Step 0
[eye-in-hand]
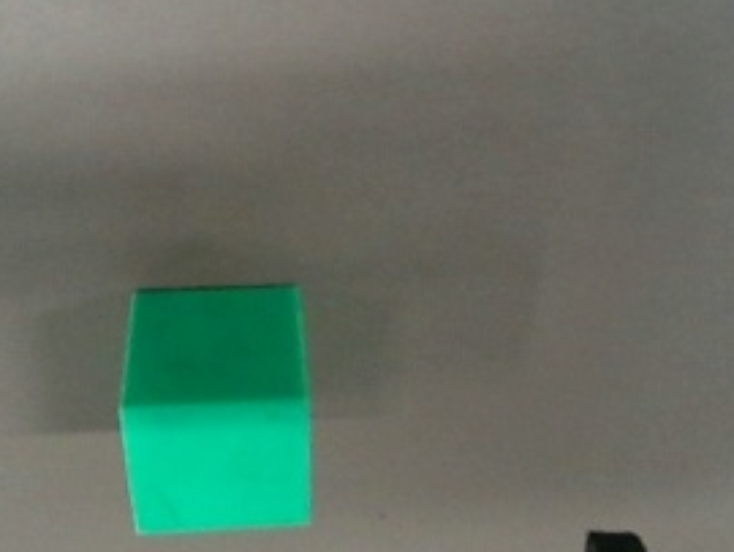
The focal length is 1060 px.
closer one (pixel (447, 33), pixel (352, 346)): pixel (447, 33)
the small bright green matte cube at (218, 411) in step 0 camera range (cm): 18.0
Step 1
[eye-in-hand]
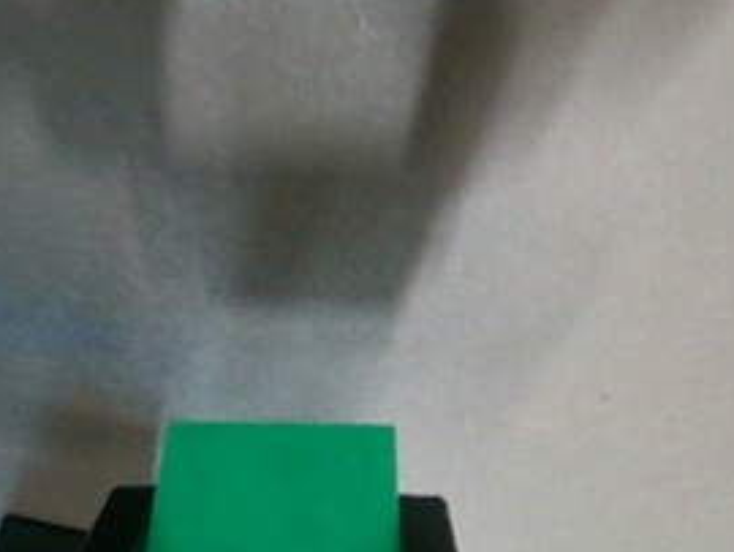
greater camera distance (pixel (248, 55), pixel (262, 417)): pixel (262, 417)
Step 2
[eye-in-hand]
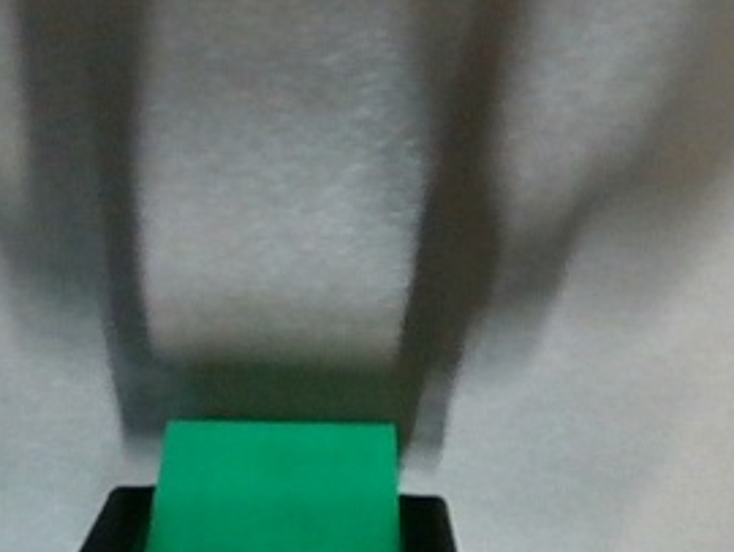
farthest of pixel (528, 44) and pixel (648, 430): pixel (648, 430)
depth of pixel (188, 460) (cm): 14.2
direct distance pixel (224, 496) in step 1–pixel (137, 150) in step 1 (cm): 5.6
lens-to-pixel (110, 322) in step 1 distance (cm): 19.2
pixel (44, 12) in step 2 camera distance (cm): 11.4
